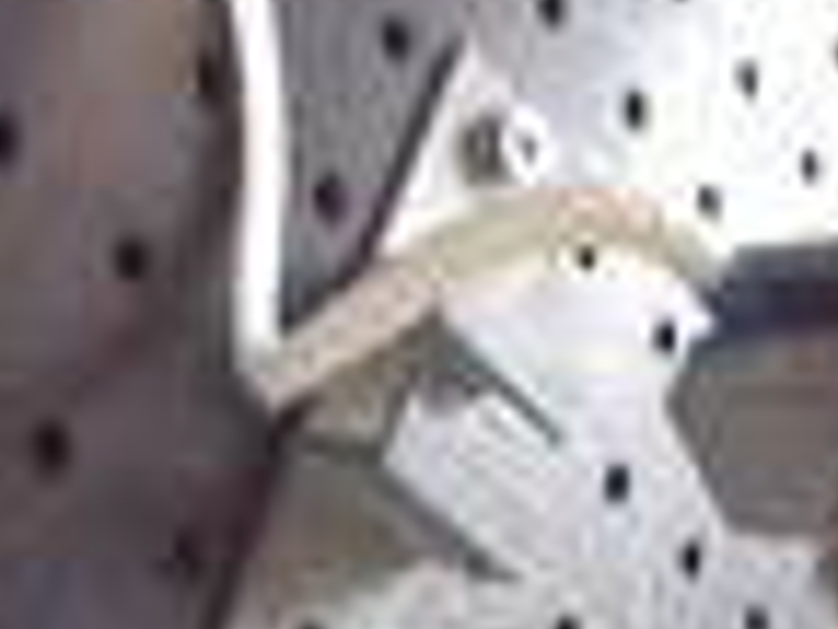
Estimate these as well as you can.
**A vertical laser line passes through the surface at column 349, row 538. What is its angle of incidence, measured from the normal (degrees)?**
3 degrees

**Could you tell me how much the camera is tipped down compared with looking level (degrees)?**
56 degrees

